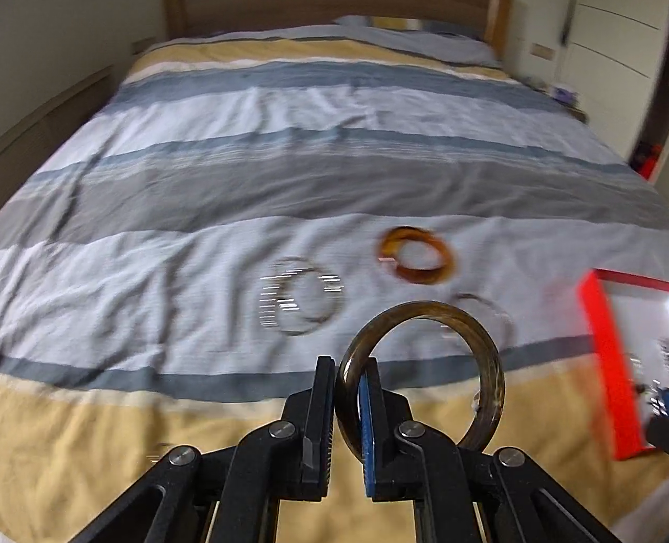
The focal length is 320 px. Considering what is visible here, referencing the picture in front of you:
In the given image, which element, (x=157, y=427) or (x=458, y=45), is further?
(x=458, y=45)

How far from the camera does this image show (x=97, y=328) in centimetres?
24.9

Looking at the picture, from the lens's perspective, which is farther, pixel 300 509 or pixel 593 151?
pixel 593 151

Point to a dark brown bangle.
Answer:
(421, 372)

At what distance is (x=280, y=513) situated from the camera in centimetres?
16.1

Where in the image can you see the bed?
[182, 178]

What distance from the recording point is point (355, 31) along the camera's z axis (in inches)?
44.80

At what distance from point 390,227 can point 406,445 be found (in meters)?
0.299

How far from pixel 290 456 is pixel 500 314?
268mm

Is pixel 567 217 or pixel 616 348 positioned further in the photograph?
pixel 567 217

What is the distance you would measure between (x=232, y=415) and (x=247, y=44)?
1.367 m

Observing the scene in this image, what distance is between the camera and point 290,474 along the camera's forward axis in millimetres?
66

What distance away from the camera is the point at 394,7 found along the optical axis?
3.992 ft

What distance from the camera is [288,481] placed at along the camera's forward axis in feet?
0.209

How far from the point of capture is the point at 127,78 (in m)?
0.949

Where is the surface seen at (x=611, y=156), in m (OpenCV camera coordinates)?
(0.769, -0.333, 0.613)

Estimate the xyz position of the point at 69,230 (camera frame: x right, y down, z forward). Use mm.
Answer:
(-386, -64, 352)

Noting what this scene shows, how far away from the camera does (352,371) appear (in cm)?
10.8

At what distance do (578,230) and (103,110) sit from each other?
1.262 m
